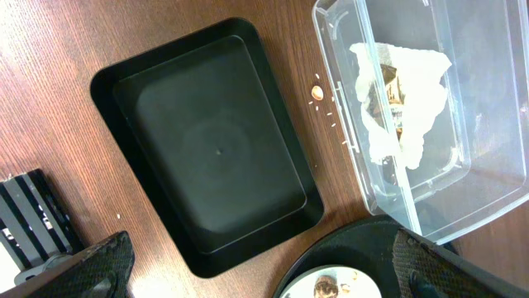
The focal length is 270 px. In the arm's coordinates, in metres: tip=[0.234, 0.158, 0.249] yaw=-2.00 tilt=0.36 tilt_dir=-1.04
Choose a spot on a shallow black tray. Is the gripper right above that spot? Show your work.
Shallow black tray: at (188, 99)
Spot straight below the gripper: (221, 144)
Offset right in the picture: about -0.041 m
Offset up in the picture: about 0.056 m
Picture right, in the arm's axes = (cos(yaw), sin(yaw)) = (cos(-2.00), sin(-2.00)) = (-0.416, -0.909)
Picture up, in the arm's axes = (-sin(yaw), cos(yaw)) = (0.909, -0.416)
Move = offset right * picture right + offset up * picture up = -0.041 * (-0.416, -0.909) + 0.056 * (0.909, -0.416) = (0.068, 0.014) m
Target = tip + move = (0.234, 0.158) + (0.068, 0.014) = (0.302, 0.172) m
Distance to move = sqrt(0.068^2 + 0.014^2) = 0.069 m
Lined up (within 0.02 m)? 0.069 >= 0.02, so no
